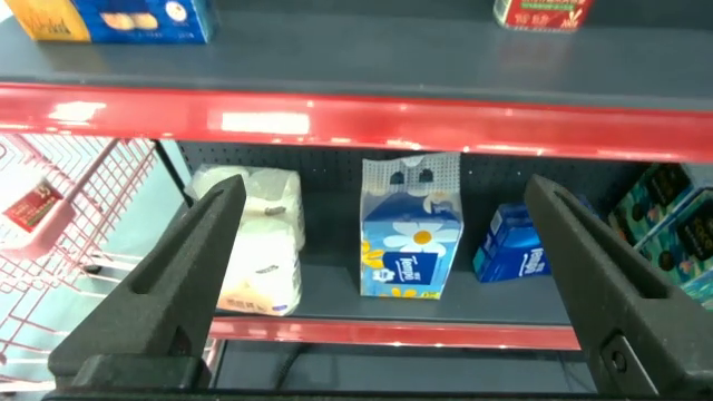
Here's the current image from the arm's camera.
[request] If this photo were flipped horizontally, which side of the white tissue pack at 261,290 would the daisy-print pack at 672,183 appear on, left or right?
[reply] Left.
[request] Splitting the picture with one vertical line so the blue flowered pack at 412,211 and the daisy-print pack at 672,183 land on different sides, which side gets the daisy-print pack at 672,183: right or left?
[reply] Right.
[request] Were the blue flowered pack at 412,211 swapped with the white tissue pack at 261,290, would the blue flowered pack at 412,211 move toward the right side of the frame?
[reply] No.
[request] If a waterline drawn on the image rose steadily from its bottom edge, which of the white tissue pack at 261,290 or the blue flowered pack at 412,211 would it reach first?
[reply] The white tissue pack.
